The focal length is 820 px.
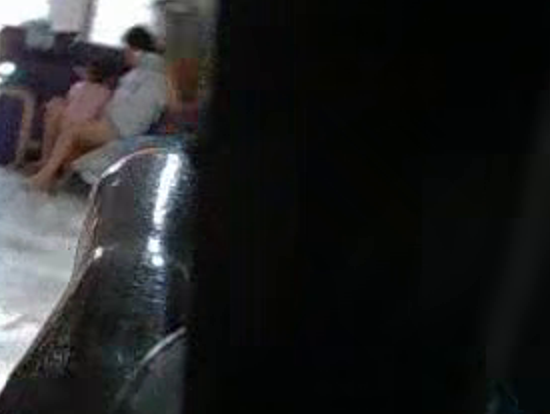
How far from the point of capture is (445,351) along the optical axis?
2.48 inches

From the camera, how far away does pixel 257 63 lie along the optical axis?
0.195 feet

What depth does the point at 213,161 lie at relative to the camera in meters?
0.061

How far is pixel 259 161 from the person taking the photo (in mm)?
61

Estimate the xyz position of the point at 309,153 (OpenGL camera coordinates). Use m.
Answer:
(0.002, 0.004, -0.060)

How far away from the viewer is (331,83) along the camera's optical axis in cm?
6.0

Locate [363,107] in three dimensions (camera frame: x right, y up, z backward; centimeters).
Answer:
(0.6, 0.7, -6.0)

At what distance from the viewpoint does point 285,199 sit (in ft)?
0.200

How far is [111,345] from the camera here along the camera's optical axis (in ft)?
0.236

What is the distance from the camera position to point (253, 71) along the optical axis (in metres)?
0.060

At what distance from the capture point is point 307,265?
0.062 meters

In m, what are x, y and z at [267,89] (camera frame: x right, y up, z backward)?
(-0.001, 0.009, -0.060)
